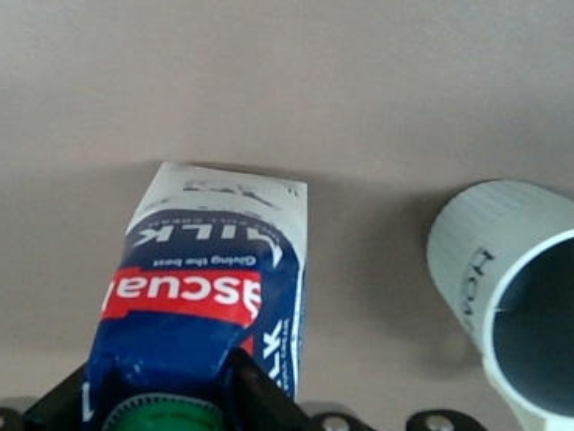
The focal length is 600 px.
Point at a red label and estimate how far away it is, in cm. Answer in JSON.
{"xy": [210, 293], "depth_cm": 14.4}
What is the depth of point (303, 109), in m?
0.319
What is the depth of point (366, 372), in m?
0.343
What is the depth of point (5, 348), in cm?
35.9
